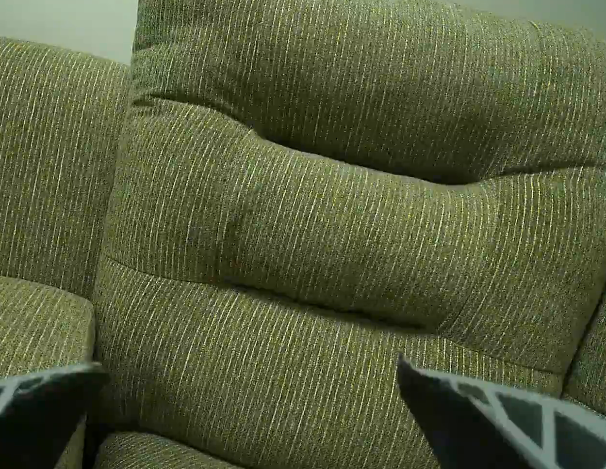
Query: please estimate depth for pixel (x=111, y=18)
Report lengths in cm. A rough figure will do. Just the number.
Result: 89
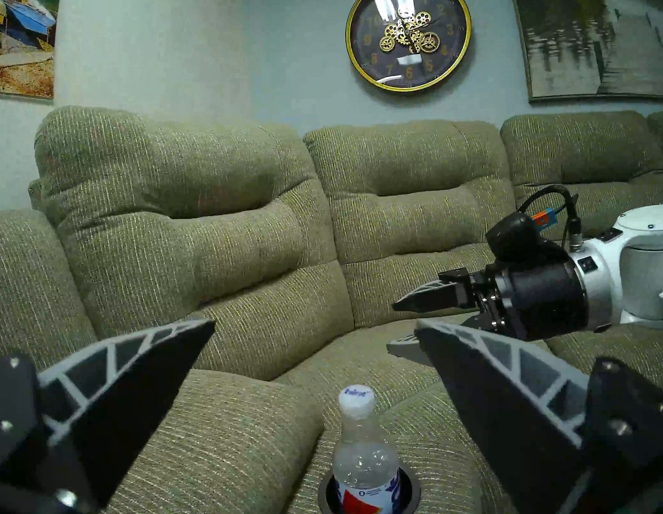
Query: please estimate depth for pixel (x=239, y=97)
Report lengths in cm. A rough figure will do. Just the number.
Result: 158
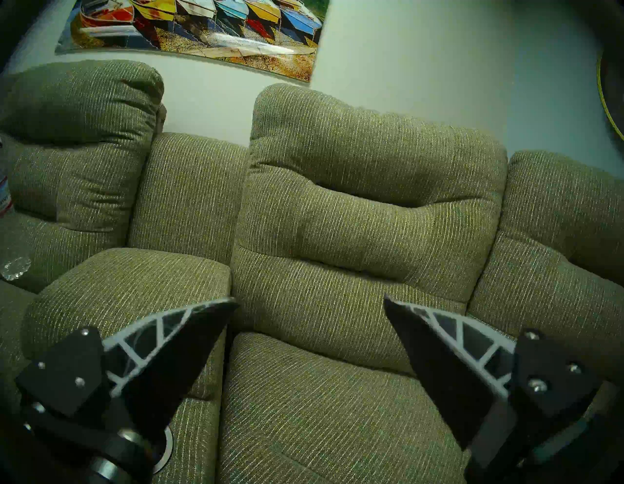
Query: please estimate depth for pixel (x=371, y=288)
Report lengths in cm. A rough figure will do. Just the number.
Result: 57
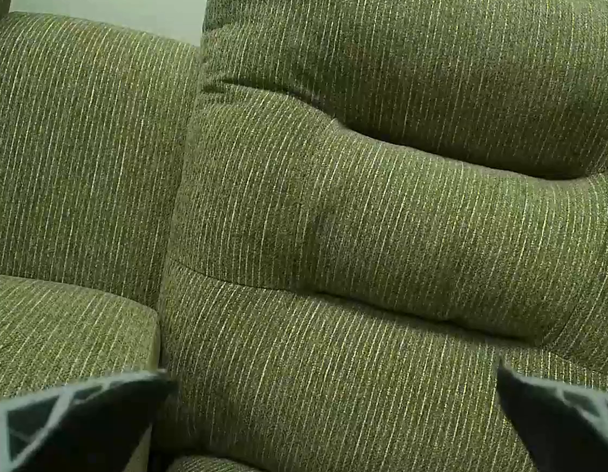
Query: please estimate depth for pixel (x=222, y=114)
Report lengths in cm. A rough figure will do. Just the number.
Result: 62
